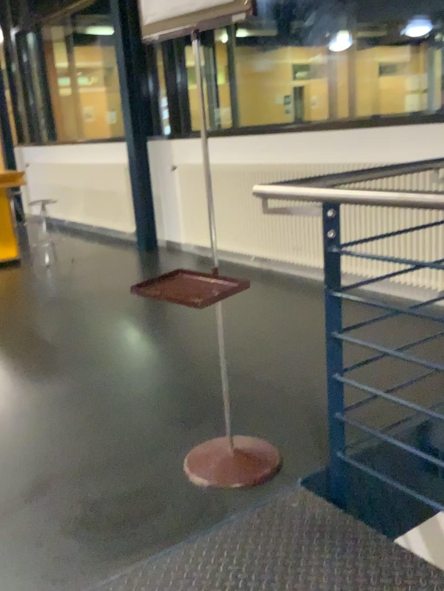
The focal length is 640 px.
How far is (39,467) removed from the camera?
2.38m

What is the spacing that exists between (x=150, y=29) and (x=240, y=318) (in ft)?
6.98

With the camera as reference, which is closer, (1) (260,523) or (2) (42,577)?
(2) (42,577)

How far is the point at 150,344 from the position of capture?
3.65 metres

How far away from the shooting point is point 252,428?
2558 millimetres

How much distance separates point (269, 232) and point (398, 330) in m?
2.14

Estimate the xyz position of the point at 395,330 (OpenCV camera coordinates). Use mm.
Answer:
(790, 159, 2917)

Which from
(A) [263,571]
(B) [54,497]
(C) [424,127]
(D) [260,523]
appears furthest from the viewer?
(C) [424,127]

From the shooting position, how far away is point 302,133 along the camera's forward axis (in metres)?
4.69

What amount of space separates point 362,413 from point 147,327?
1.81 metres

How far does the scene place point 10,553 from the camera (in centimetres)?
189

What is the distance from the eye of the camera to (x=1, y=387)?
3.20 metres

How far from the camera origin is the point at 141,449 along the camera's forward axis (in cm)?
246

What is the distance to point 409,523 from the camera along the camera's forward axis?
2.38 meters

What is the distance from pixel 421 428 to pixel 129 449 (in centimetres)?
111

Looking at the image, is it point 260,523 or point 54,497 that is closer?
point 260,523

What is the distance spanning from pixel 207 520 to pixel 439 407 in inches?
37.8

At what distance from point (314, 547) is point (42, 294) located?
3579 millimetres

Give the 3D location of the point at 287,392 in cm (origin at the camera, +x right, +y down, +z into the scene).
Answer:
(29, 44, 286)

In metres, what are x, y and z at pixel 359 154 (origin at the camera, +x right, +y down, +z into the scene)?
(0.92, -0.94, 4.25)

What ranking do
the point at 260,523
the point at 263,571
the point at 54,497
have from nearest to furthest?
1. the point at 263,571
2. the point at 260,523
3. the point at 54,497

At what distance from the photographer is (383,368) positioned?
263cm

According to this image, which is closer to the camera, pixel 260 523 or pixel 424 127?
pixel 260 523
